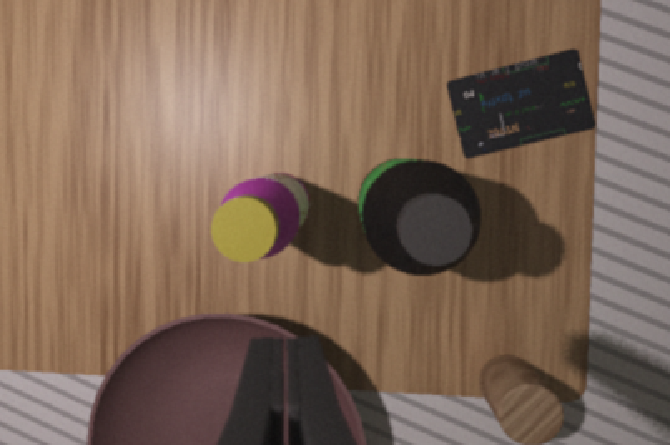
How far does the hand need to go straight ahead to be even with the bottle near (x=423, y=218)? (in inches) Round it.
4 inches.

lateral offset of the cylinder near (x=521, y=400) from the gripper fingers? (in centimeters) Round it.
14 centimeters right.

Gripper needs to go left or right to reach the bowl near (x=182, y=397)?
Left.

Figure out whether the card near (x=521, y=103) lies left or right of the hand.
Right.

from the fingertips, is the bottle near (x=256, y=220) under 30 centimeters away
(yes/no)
Yes.

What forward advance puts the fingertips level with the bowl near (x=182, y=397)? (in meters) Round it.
0.24 meters.

